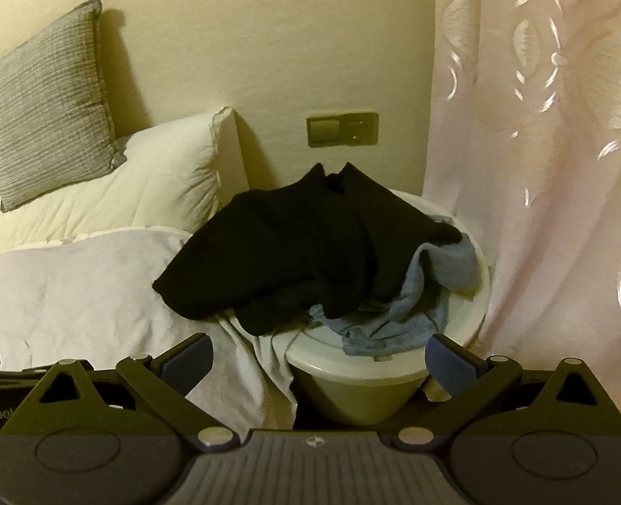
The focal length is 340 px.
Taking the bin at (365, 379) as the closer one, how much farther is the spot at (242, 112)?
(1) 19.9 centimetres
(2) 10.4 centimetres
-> 1
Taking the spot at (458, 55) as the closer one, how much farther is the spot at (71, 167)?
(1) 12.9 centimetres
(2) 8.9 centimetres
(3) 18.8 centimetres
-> 2
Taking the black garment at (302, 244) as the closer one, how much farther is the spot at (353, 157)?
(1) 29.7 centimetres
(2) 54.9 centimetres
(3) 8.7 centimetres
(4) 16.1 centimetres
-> 1
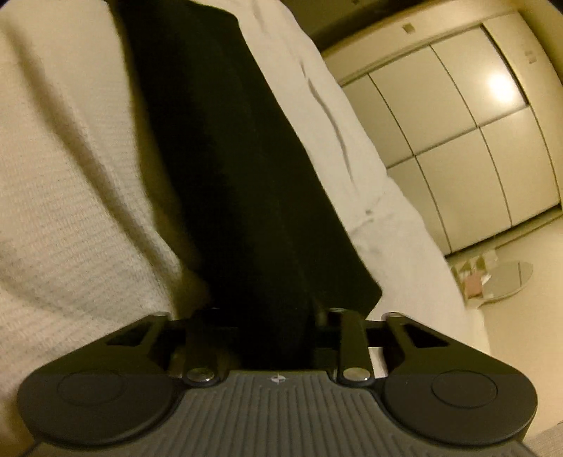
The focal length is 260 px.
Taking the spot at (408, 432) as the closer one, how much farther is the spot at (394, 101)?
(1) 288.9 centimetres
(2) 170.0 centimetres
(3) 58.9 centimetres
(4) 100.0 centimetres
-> 2
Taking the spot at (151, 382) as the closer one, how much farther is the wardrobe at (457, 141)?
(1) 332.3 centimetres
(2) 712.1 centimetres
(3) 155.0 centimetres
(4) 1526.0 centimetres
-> 3
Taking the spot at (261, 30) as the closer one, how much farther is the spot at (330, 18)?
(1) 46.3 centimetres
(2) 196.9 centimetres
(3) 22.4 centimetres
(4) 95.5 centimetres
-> 2
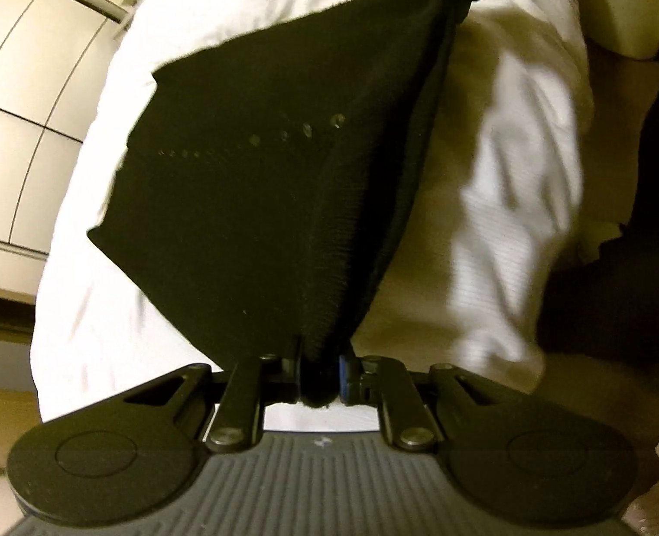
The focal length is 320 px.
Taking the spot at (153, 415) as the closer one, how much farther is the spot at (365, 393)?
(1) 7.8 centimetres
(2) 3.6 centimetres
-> 2
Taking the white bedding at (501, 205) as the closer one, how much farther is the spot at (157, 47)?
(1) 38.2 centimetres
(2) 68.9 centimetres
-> 1
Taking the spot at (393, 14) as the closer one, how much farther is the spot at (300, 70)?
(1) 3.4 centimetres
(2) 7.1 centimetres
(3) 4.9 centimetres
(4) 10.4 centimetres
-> 3
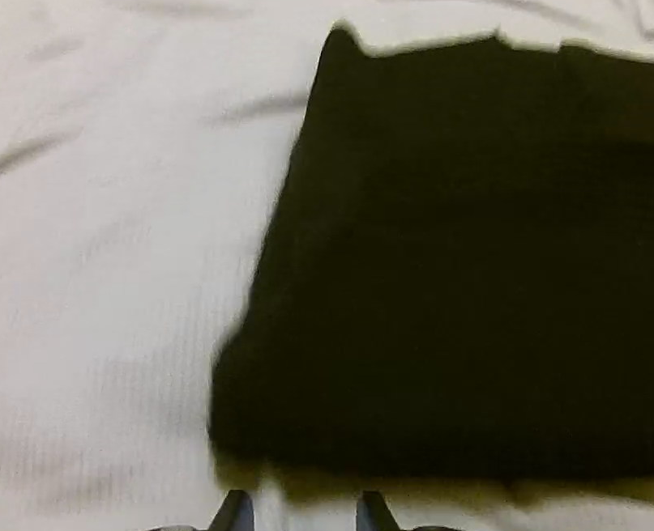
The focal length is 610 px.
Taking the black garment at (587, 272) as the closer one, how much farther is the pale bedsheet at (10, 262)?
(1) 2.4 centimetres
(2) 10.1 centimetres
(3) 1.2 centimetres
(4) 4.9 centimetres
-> 4
